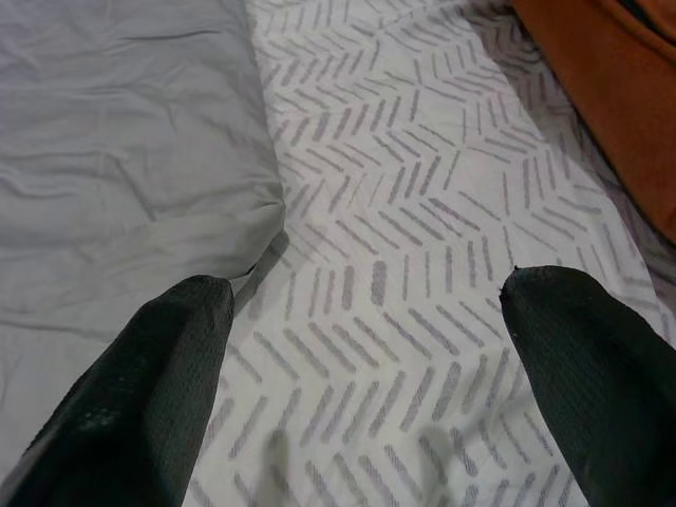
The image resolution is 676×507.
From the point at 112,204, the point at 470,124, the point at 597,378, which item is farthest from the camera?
the point at 470,124

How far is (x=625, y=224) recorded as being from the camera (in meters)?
0.29

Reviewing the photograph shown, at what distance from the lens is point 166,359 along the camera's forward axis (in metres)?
0.07

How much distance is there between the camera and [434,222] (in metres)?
0.29

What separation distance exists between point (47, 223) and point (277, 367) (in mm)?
167

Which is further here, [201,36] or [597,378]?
[201,36]

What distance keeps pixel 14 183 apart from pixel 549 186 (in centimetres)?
36.8

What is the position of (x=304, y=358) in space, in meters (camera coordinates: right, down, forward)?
(-0.021, 0.060, 0.246)

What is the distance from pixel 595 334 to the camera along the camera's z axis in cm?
6.8

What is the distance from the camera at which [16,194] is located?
0.27 meters

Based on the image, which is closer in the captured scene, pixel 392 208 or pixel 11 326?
pixel 11 326

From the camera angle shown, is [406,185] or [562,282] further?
[406,185]

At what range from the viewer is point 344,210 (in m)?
0.30

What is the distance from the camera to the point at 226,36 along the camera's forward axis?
13.88 inches

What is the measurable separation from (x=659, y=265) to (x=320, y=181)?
0.24m

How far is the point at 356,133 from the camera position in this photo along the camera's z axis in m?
0.33

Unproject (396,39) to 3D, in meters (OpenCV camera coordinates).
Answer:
(0.051, -0.195, 0.386)

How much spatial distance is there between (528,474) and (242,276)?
7.61 inches

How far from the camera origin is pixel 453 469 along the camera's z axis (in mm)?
227

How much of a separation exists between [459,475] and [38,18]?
0.47m

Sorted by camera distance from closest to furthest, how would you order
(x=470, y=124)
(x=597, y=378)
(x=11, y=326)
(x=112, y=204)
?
(x=597, y=378) → (x=11, y=326) → (x=112, y=204) → (x=470, y=124)

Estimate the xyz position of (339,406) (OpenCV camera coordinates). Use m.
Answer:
(-0.001, 0.084, 0.235)

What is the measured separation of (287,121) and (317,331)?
0.17 meters
